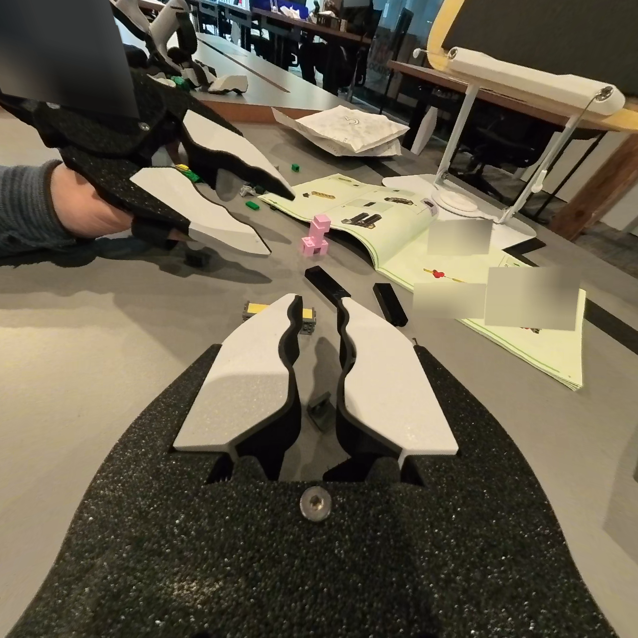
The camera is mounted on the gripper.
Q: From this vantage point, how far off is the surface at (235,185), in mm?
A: 235
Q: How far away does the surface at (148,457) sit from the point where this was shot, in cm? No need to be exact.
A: 6
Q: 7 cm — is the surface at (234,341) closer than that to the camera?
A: No.
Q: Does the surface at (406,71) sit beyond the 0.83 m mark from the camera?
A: Yes.
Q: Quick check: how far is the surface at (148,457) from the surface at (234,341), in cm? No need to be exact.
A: 4
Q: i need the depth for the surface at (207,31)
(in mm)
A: 4279
